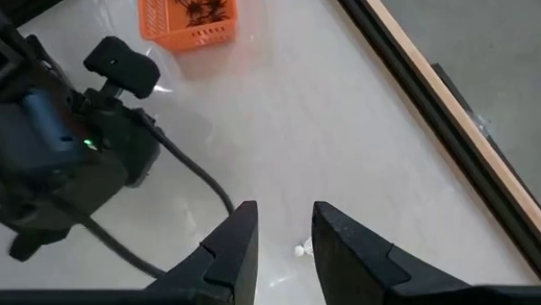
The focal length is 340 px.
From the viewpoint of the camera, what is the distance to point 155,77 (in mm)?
323

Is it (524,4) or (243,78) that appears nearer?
(243,78)

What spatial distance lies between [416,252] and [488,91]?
1.098 m

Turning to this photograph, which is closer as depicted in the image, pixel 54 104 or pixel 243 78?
pixel 54 104

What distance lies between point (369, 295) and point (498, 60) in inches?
57.31

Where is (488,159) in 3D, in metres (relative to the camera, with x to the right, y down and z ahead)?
(0.227, 0.008, 0.359)

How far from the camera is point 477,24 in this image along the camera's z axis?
1.274 meters

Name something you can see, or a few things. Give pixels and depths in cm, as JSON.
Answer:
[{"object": "tiny white trinket", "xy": [300, 251], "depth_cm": 36.2}]

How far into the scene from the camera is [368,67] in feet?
1.347

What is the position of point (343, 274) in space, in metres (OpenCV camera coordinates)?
(0.017, 0.029, 0.080)

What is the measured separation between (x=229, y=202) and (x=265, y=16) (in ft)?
0.788

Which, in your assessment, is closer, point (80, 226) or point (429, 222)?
point (429, 222)

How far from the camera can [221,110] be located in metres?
0.417

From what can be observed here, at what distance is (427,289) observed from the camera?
5.9cm

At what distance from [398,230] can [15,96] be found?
353 mm

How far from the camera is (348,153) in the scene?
15.37 inches

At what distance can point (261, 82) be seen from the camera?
0.420m

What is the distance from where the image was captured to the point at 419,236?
14.28 inches
